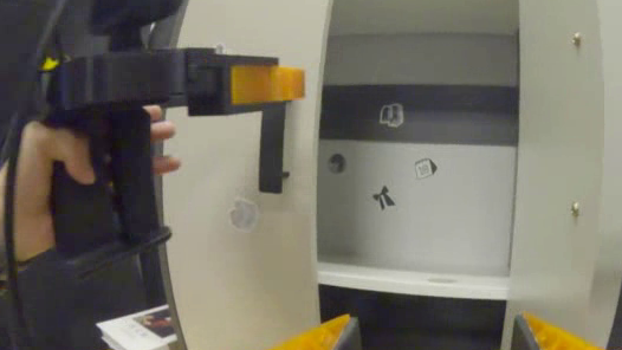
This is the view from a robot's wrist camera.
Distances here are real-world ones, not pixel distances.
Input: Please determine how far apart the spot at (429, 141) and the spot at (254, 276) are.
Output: ~42.6cm
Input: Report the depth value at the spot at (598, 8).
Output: ~11.3cm
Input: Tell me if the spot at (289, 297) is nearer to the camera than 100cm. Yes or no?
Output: Yes
